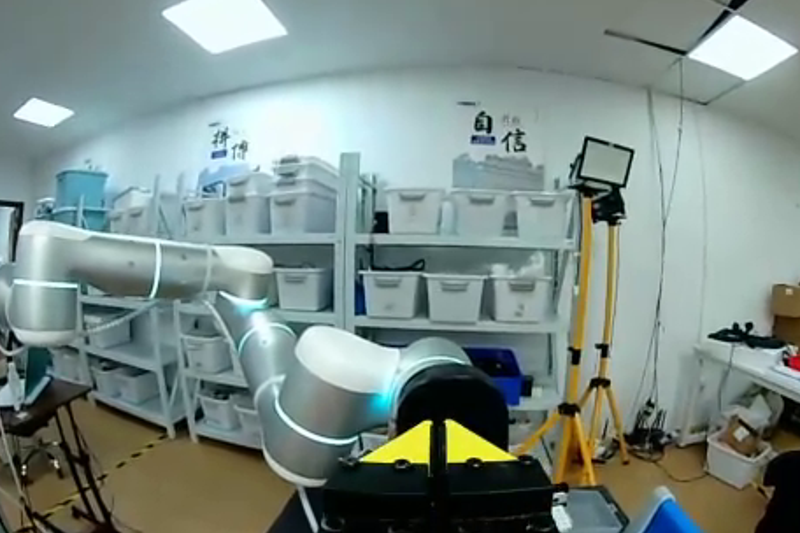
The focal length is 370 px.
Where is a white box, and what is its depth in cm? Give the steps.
Position in the image: (455, 297)
Endpoints: (428, 298), (481, 298)
Size in pixels = 481 - 428 = 53 px
Actual size ≈ 24.8 cm
Depth = focal length * actual size / size in pixels = 370 * 24.8 / 53 = 173.1 cm
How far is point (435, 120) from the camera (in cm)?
228.2
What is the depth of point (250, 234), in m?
1.864
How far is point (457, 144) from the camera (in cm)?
228.5
